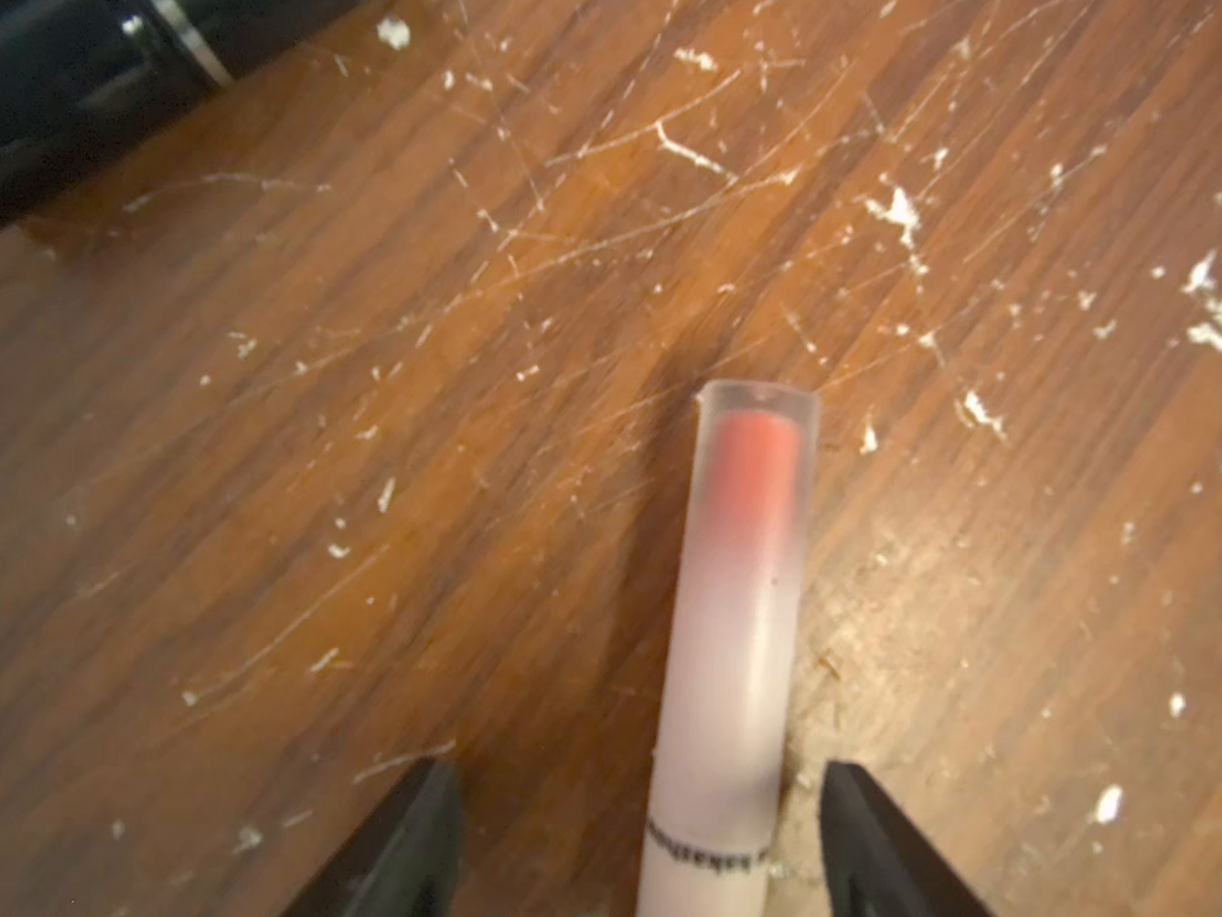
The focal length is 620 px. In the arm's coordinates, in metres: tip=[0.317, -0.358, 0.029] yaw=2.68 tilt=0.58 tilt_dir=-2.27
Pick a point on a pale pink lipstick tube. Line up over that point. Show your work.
Pale pink lipstick tube: at (737, 599)
Where the gripper would land: (626, 755)
Offset right in the image ≈ 0.015 m
Offset up in the image ≈ 0.026 m
Image right, in the arm's axes = (cos(yaw), sin(yaw)) = (cos(2.68), sin(2.68)) = (-0.895, 0.445)
Image up, in the arm's axes = (-sin(yaw), cos(yaw)) = (-0.445, -0.895)
Move = offset right · image right + offset up · image up = 0.015 · (-0.895, 0.445) + 0.026 · (-0.445, -0.895) = (-0.025, -0.017) m
New position = tip + move = (0.317, -0.358) + (-0.025, -0.017) = (0.292, -0.375) m
Length of the move = √((-0.025)² + (-0.017)²) = 0.030 m
Lined up to begin with (within 0.02 m)? 0.030 ≥ 0.02, so no
